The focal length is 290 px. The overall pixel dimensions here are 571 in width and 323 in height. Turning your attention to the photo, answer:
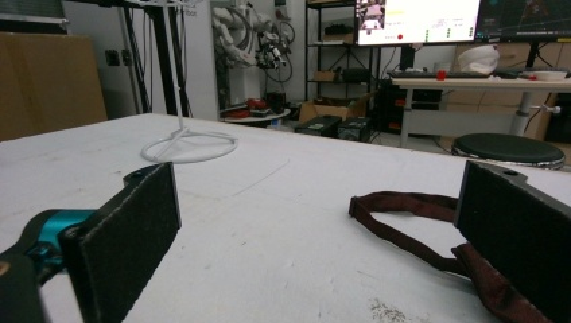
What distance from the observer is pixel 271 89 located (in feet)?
12.366

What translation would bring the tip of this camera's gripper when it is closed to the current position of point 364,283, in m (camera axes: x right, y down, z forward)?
(0.040, 0.069, 0.067)

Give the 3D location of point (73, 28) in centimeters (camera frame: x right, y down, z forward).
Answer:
(-150.1, -93.6, 205.5)

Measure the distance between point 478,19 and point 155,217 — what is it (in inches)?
72.25

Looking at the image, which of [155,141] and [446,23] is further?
[446,23]

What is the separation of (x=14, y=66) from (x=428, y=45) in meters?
2.083

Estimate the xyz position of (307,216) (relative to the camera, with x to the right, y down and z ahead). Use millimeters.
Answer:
(19, 48, 253)

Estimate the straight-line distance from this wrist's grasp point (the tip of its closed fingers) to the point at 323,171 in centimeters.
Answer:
23.3

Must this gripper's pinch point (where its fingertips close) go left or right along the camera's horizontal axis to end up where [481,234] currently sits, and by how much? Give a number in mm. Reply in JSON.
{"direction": "right", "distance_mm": 46}

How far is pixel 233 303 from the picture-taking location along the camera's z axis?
0.167m

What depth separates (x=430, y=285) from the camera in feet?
0.577

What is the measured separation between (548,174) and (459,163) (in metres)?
0.086

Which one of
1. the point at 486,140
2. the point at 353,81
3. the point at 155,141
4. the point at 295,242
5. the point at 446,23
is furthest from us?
the point at 353,81

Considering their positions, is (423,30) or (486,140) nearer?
(486,140)

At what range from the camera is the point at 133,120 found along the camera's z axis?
2.049ft

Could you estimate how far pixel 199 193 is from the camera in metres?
0.297

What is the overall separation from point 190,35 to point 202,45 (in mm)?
120

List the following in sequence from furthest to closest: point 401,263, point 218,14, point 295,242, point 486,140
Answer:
point 218,14 > point 486,140 > point 295,242 > point 401,263

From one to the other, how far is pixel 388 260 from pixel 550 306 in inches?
5.52

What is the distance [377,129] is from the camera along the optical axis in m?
2.854

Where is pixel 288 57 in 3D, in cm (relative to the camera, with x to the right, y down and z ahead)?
(4.1, -125.1, 352.3)

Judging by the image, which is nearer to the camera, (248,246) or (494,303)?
(494,303)

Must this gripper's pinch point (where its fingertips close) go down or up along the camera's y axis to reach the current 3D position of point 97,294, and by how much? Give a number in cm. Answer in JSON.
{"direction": "down", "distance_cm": 1.9}

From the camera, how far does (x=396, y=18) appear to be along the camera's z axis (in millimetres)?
1540

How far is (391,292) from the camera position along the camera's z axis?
17.1 cm

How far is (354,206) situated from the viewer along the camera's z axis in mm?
246

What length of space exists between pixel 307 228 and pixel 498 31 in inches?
68.98
